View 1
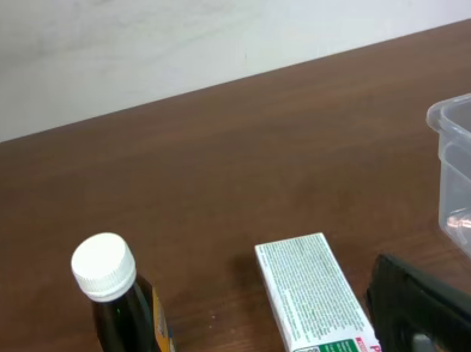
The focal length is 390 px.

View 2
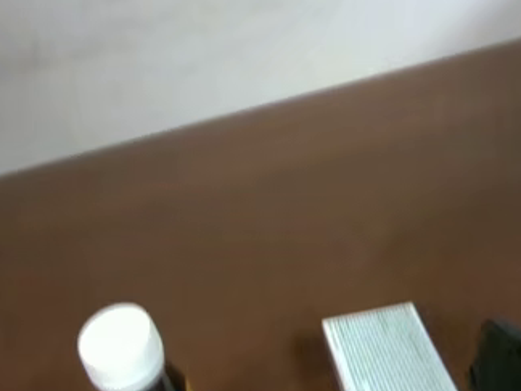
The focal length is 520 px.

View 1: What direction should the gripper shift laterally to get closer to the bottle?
left
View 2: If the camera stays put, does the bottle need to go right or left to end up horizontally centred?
right
